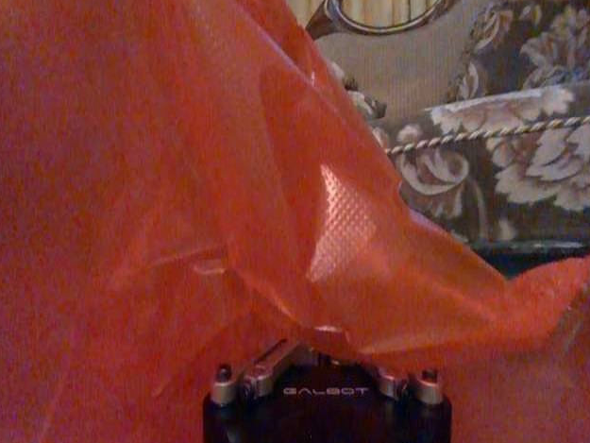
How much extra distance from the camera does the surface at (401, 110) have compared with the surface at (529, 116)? approximately 786 millimetres
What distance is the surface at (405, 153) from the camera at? approximately 628 millimetres
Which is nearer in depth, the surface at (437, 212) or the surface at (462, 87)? the surface at (437, 212)
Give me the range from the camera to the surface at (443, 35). approximately 1325 millimetres
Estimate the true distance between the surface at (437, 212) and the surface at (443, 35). approximately 998 millimetres
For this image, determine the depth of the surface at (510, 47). approximately 1006 millimetres
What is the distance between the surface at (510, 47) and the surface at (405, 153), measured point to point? approximately 698 millimetres
